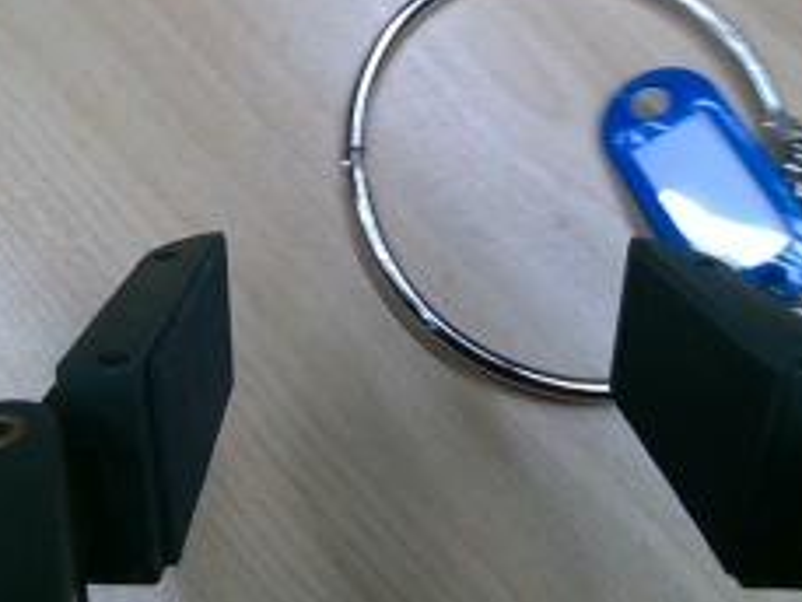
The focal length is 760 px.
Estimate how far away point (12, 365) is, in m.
0.125
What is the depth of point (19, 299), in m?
0.128
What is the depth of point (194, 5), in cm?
14.5
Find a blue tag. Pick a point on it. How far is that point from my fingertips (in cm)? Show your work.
Where the fingertips would meet: at (422, 324), depth ≈ 11.2 cm
Blue tag: at (705, 180), depth ≈ 13.1 cm
Ahead = object depth - fingertip depth = 13.1 - 11.2 = 1.9 cm
Right of the fingertips ≈ 5.1 cm
Down from the fingertips ≈ -2.4 cm
Distance = √(ahead² + right² + down²) = √(1.9² + 5.1² + (-2.4)²) = 5.9 cm
